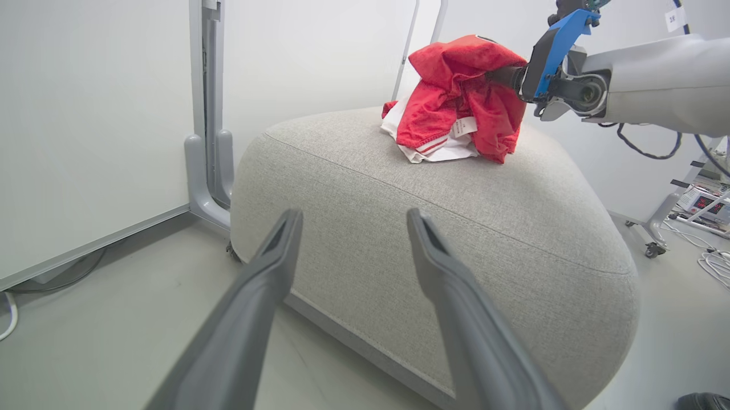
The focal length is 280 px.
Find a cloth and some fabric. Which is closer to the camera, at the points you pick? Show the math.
Cloth: pixel (454, 94), depth ≈ 35.7 cm
Fabric: pixel (523, 221), depth ≈ 29.3 cm
Depths: 29.3 < 35.7
Closer: fabric
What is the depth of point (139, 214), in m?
0.542
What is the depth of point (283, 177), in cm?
37.8
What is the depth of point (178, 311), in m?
0.486
